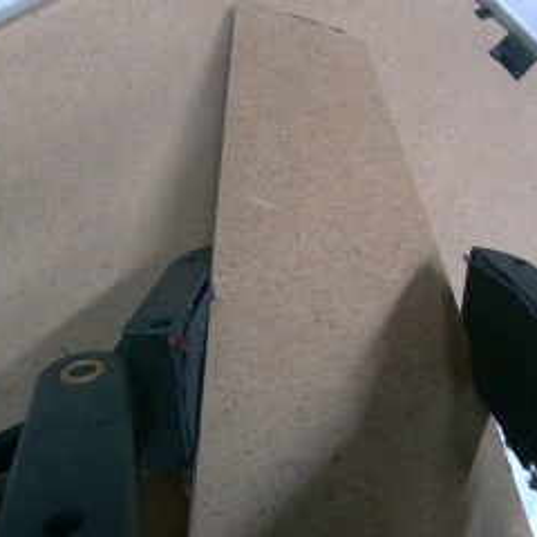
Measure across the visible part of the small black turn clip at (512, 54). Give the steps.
Real size ≈ 1.6 cm
Opposite edges: (499, 41), (528, 70)
Apparent size = sqrt((528 - 499)^2 + (70 - 41)^2) = 41 px
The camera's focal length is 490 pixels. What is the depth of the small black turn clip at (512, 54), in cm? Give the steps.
Distance = focal length * real size / apparent size = 490 * 1.6 / 41 = 19.1 cm
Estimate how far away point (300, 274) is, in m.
0.096
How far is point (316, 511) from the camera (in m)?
0.070
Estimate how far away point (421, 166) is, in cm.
16.3
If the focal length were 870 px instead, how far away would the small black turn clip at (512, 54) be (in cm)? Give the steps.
Distance = focal length * real size / apparent size = 870 * 1.6 / 41 = 34.0 cm
